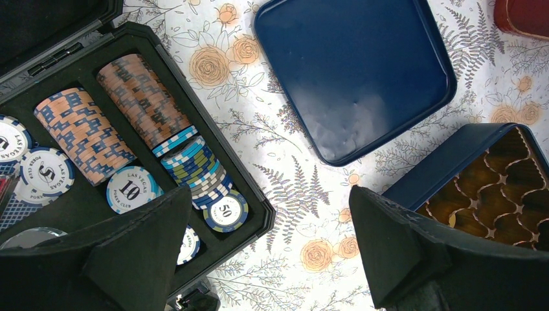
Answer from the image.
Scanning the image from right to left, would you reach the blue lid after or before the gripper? before
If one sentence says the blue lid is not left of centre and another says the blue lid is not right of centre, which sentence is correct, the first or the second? the first
